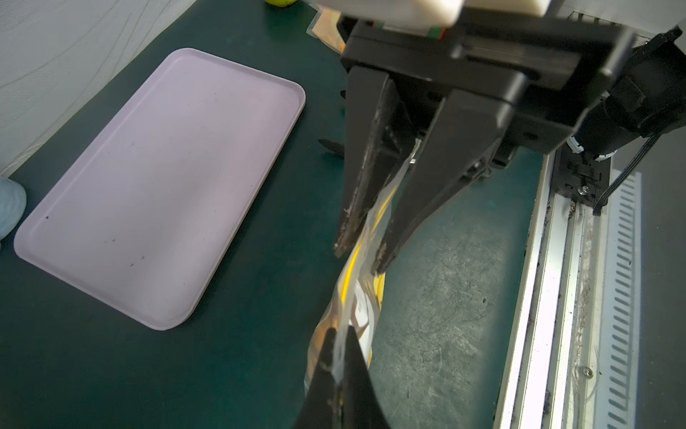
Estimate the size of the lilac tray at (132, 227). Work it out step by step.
Real span ≈ 38.6 cm
Opposite edges: (92, 295), (220, 58)
Span in pixels = sqrt((220 - 92)^2 + (295 - 58)^2) = 269 px
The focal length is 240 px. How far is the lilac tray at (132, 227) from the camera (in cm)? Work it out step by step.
Distance from the camera = focal length * real span / span in pixels = 240 * 38.6 / 269 = 34.4 cm
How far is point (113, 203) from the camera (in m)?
0.338
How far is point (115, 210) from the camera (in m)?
0.335
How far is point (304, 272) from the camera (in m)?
0.307
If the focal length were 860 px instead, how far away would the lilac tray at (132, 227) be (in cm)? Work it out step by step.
Distance from the camera = focal length * real span / span in pixels = 860 * 38.6 / 269 = 123.4 cm
